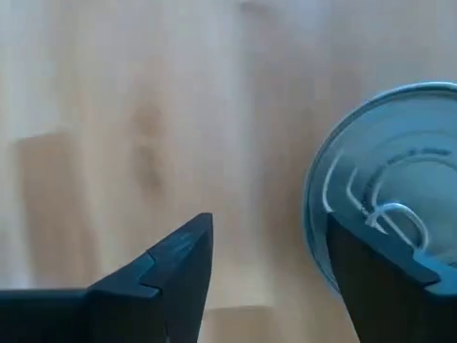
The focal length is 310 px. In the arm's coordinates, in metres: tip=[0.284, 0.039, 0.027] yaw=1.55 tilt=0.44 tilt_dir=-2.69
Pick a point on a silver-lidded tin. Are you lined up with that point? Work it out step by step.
Silver-lidded tin: at (427, 166)
Where the gripper would land: (282, 214)
Gap right in the image ≈ 0.062 m
Gap up in the image ≈ 0.021 m
Image right, in the arm's axes = (cos(yaw), sin(yaw)) = (cos(1.55), sin(1.55)) = (0.021, 1.000)
Image up, in the arm's axes = (-sin(yaw), cos(yaw)) = (-1.000, 0.021)
Move = gap right · image right + gap up · image up = 0.062 · (0.021, 1.000) + 0.021 · (-1.000, 0.021) = (-0.020, 0.062) m
Goal = tip + move = (0.284, 0.039) + (-0.020, 0.062) = (0.264, 0.101) m
Distance to move = √((-0.020)² + 0.062²) = 0.065 m
Lined up (within 0.02 m)? 0.065 ≥ 0.02, so no
